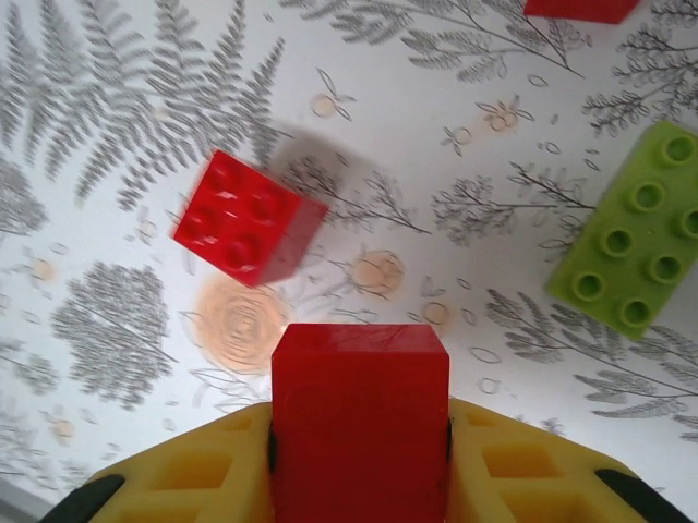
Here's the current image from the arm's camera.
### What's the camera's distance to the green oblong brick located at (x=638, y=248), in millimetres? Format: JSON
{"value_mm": 132}

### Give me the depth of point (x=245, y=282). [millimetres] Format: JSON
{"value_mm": 129}

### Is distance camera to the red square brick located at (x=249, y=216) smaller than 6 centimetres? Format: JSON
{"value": false}

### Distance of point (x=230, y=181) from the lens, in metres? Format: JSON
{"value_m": 0.126}

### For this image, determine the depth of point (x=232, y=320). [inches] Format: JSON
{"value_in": 6.7}

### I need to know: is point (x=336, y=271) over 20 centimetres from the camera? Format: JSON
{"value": false}

